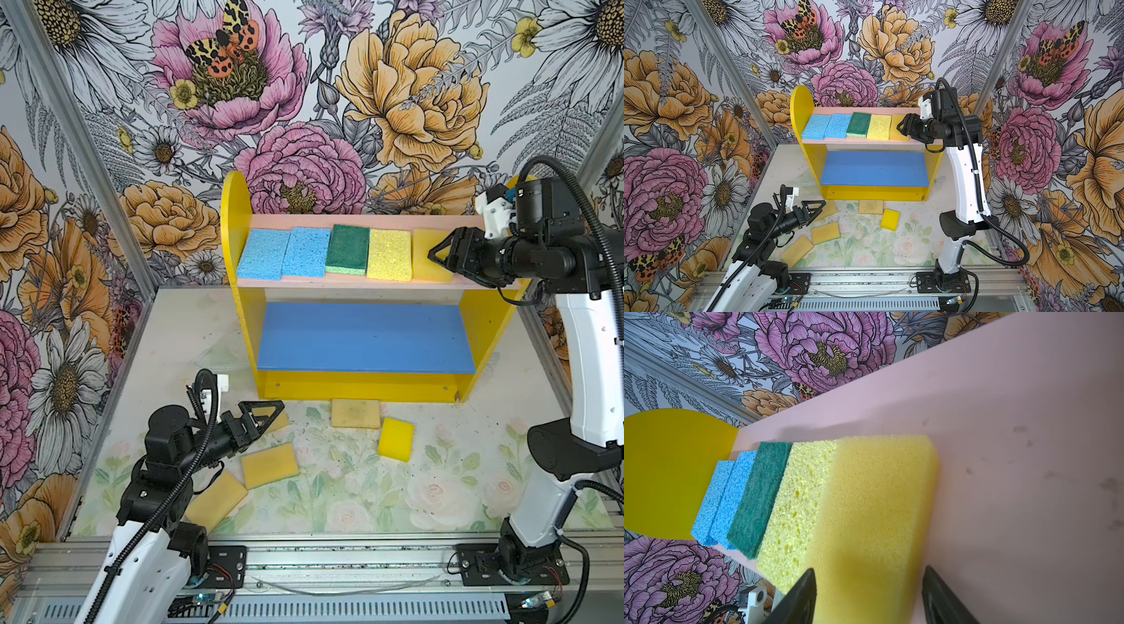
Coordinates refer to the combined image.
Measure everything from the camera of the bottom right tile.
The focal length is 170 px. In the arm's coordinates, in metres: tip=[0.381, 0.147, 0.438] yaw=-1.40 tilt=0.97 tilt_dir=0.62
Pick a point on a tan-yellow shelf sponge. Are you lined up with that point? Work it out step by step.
Tan-yellow shelf sponge: at (875, 500)
Where the gripper would land, going straight down: (868, 576)
Error right in the image ≈ 0.006 m
Error up in the image ≈ 0.037 m
Image right, in the arm's axes = (cos(yaw), sin(yaw)) = (cos(-1.40), sin(-1.40)) = (0.170, -0.985)
Image up, in the arm's axes = (-sin(yaw), cos(yaw)) = (0.985, 0.170)
Move = error right × image right + error up × image up = 0.006 × (0.170, -0.985) + 0.037 × (0.985, 0.170) = (0.037, 0.000) m
Target = tip + move = (0.381, 0.147) + (0.037, 0.000) = (0.418, 0.147) m
Length of the move = √(0.037² + 0.000²) = 0.037 m
Lined up (within 0.02 m)? 0.037 ≥ 0.02, so no
